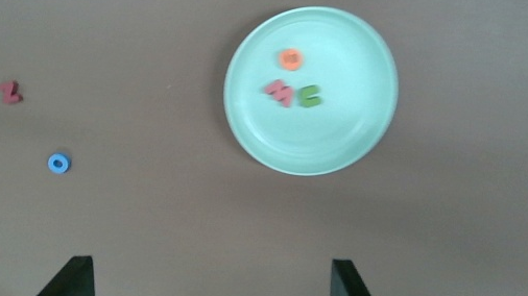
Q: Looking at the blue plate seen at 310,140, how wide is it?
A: About 199 mm.
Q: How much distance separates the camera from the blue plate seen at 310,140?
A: About 501 mm.
